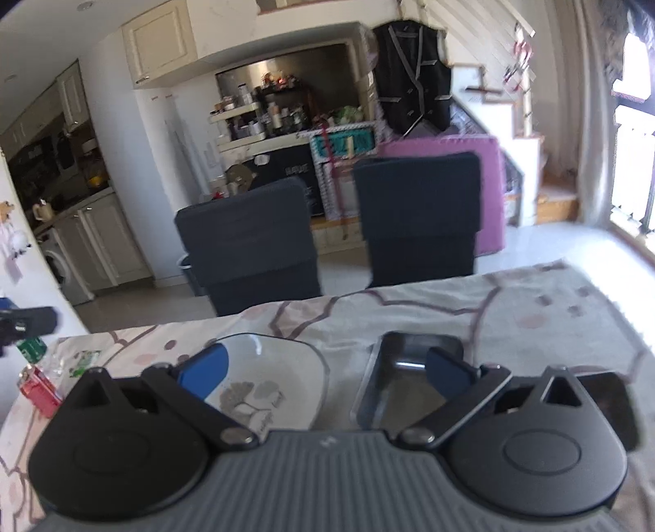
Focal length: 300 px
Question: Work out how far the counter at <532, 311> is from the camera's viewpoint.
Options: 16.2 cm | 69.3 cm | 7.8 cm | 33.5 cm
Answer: 33.5 cm

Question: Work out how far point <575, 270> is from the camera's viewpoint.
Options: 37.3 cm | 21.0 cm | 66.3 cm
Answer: 37.3 cm

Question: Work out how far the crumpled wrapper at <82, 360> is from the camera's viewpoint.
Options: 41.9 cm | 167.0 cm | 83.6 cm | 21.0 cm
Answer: 41.9 cm

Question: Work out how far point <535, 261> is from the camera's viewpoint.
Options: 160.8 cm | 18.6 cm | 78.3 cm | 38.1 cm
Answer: 160.8 cm

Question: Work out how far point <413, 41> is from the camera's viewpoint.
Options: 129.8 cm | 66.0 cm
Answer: 129.8 cm

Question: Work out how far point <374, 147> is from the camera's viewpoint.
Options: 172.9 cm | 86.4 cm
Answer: 172.9 cm

